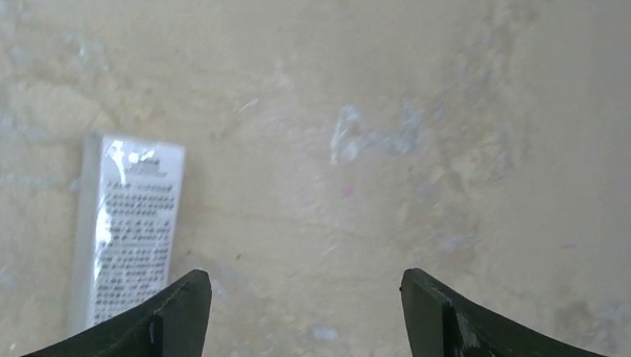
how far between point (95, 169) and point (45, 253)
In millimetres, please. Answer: approximately 53 millimetres
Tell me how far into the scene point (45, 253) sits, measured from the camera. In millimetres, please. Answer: approximately 195 millimetres
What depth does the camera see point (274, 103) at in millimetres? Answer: approximately 230 millimetres
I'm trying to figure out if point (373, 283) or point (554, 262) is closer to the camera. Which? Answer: point (373, 283)
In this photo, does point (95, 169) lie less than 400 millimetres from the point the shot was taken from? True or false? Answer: true
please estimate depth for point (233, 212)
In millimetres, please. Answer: approximately 227 millimetres
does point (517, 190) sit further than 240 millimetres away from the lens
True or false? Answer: true
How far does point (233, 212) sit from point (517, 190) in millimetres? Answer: approximately 193 millimetres
